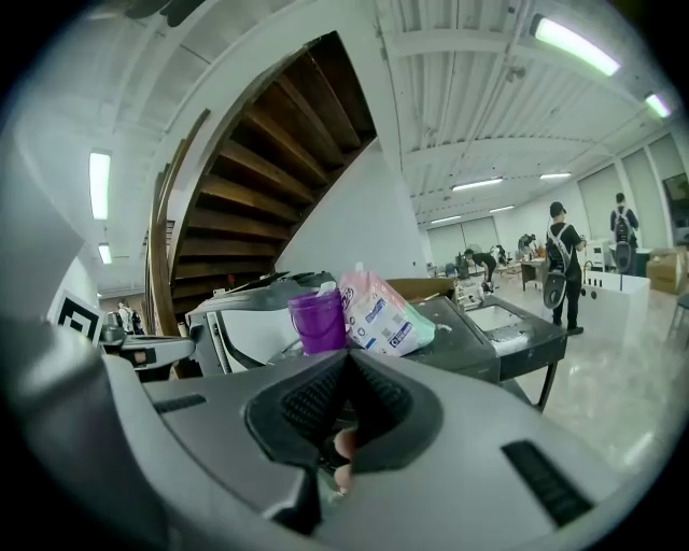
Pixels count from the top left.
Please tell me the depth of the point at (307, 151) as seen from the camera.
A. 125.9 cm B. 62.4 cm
A
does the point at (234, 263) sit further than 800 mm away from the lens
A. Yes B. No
A
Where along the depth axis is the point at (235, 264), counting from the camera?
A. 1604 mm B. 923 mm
A
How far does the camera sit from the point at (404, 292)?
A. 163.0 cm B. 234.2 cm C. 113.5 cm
C
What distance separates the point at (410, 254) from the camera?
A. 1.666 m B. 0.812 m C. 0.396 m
A
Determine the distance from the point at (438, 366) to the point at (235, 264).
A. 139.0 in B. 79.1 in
B
